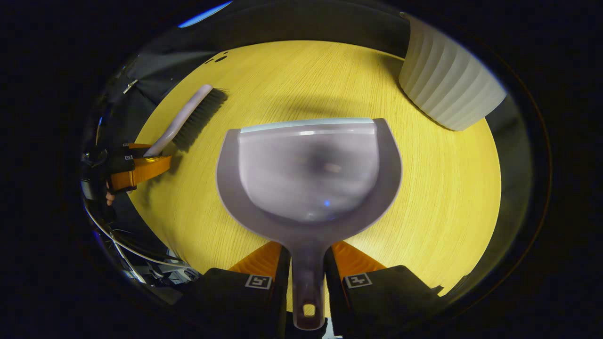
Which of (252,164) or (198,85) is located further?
(198,85)

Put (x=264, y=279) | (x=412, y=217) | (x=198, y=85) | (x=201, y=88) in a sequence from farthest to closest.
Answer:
1. (x=198, y=85)
2. (x=201, y=88)
3. (x=412, y=217)
4. (x=264, y=279)

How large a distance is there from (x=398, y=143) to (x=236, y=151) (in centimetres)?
21.1

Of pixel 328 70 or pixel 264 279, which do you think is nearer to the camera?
pixel 264 279

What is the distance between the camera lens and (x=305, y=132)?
168 mm

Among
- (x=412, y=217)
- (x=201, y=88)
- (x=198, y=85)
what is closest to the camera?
(x=412, y=217)

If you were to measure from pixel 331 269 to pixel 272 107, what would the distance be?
241 millimetres

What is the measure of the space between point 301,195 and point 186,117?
0.790 feet

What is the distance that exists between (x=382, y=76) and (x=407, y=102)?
0.088 metres

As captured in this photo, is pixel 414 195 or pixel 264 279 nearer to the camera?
pixel 264 279

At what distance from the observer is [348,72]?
0.717 feet

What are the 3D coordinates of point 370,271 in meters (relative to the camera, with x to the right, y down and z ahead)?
(0.044, 0.072, 0.070)

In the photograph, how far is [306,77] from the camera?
22.6 cm

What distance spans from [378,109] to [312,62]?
197 mm

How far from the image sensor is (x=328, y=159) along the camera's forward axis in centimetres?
16.6

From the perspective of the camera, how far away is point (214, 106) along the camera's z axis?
228mm

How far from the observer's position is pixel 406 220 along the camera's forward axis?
5.56 inches

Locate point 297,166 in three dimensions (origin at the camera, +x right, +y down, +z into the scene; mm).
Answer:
(-6, -8, 169)

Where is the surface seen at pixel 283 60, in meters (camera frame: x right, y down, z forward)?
(-0.046, -0.308, 0.261)

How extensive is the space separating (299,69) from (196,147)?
0.263 m

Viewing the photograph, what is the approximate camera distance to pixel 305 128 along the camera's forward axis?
167mm

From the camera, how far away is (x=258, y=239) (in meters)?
0.160

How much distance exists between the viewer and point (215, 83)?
28.4 cm
